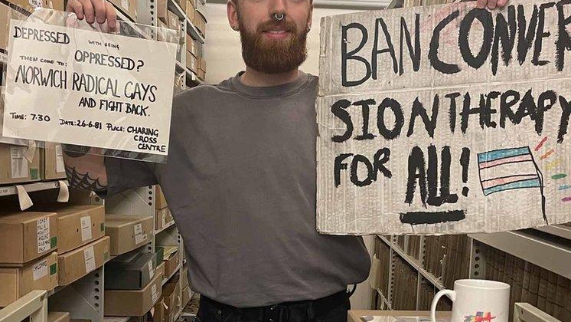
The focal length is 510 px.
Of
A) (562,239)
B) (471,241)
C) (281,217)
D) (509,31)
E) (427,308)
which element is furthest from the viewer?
(427,308)

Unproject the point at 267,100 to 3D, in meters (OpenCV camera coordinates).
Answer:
(-0.04, -0.13, 1.08)

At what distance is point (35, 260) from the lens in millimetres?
1383

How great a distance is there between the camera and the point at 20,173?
4.44 feet

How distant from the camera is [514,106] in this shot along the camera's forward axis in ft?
2.74

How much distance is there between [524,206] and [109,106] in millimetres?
727

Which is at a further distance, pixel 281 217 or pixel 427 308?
pixel 427 308

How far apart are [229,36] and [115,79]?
3107mm

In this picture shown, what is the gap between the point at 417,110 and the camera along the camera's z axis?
34.0 inches

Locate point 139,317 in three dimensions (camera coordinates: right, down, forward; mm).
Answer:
(-681, 731, 2419)

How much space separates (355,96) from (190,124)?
393mm

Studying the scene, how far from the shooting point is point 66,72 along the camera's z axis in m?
0.89

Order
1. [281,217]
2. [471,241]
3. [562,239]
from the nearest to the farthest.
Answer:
1. [281,217]
2. [562,239]
3. [471,241]

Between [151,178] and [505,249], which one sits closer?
[151,178]

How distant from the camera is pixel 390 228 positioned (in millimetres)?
874

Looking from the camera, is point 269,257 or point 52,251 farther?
point 52,251

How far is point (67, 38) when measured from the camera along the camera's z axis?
2.94ft

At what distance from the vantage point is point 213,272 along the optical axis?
3.50ft

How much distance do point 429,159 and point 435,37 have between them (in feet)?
0.68

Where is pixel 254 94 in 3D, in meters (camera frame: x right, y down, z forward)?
(-0.07, -0.14, 1.10)

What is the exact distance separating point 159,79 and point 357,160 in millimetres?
384

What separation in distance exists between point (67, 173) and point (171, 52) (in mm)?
358

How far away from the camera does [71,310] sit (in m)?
1.94
